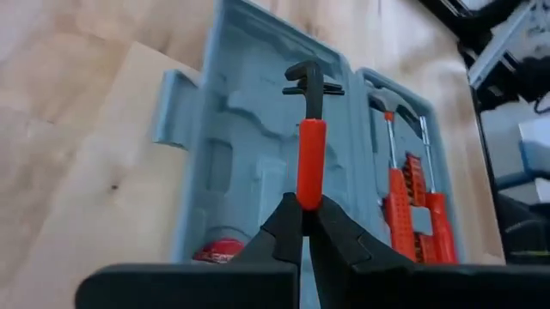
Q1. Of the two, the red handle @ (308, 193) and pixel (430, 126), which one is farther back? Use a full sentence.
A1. Comparing how far the red handle @ (308, 193) and pixel (430, 126) are from the camera, the farther is pixel (430, 126).

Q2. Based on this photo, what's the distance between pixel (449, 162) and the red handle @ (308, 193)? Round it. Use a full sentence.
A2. The Euclidean distance from pixel (449, 162) to the red handle @ (308, 193) measures 32 cm.

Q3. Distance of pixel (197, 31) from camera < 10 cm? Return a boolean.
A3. false

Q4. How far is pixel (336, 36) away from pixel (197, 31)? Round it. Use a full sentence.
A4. The distance of pixel (336, 36) from pixel (197, 31) is about 15 cm.

